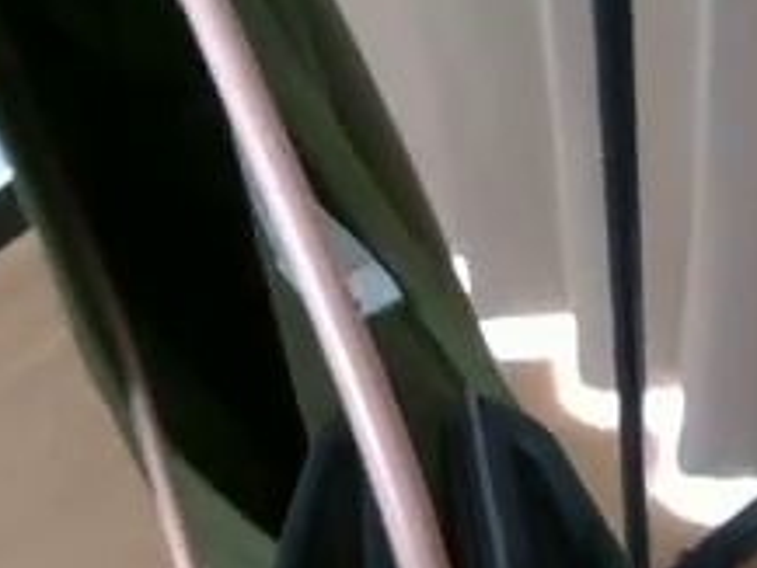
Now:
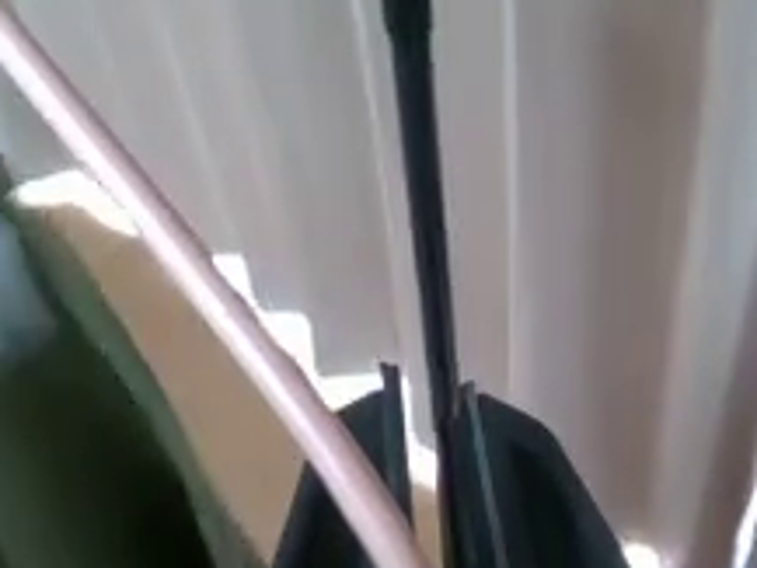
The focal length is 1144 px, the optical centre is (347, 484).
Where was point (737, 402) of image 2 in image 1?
out of view
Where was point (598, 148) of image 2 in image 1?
out of view
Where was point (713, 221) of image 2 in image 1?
out of view
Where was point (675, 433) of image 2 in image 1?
out of view
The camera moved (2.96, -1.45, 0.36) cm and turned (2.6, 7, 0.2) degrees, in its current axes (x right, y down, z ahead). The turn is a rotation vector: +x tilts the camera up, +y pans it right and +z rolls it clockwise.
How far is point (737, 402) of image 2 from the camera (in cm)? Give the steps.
In image 1: out of view, so can't triangulate
Depth ≈ 86.0 cm
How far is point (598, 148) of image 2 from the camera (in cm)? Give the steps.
In image 1: out of view, so can't triangulate
Depth ≈ 81.4 cm
